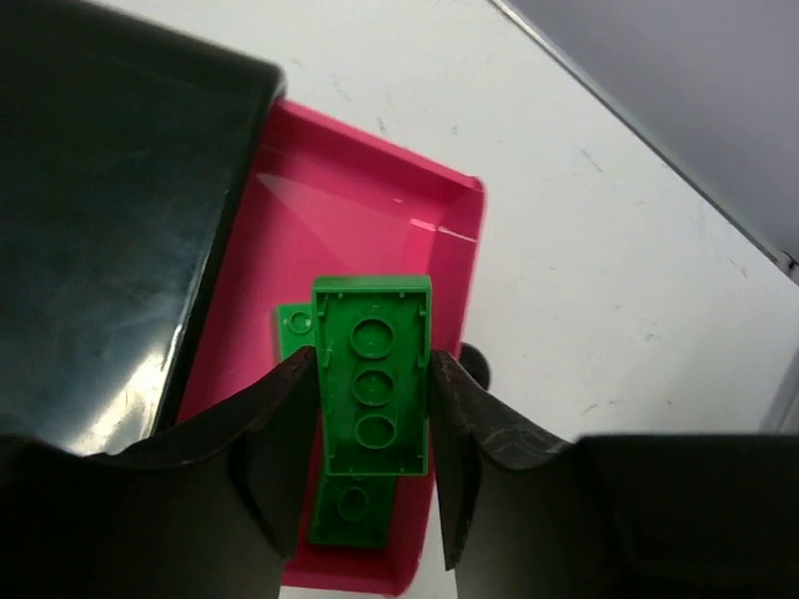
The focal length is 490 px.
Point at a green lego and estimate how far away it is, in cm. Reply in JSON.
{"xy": [370, 318], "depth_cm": 13.6}
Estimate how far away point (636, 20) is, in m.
0.43
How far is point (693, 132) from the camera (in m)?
0.47
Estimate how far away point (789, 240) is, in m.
0.48
